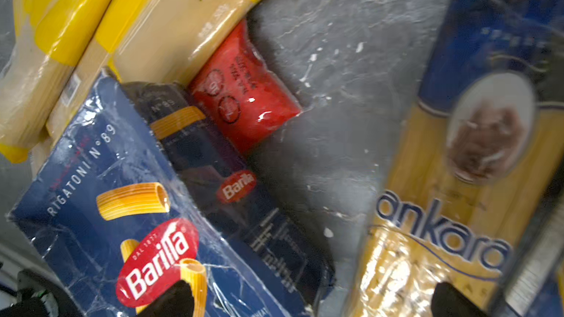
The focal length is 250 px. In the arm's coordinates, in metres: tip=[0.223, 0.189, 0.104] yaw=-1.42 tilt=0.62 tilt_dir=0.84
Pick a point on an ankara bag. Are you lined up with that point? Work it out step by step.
Ankara bag: pixel (453, 198)
Where the gripper would land, going straight down: (366, 222)
Error right in the image ≈ 0.055 m
Error up in the image ≈ 0.026 m
Image right, in the arm's axes = (cos(yaw), sin(yaw)) = (cos(-1.42), sin(-1.42)) = (0.150, -0.989)
Image up, in the arm's axes = (-sin(yaw), cos(yaw)) = (0.989, 0.150)
Move = error right · image right + error up · image up = 0.055 · (0.150, -0.989) + 0.026 · (0.989, 0.150) = (0.034, -0.050) m
Target = tip + move = (0.223, 0.189) + (0.034, -0.050) = (0.257, 0.139) m
Length of the move = √(0.034² + (-0.050)²) = 0.060 m
Lined up (within 0.02 m)? 0.060 ≥ 0.02, so no
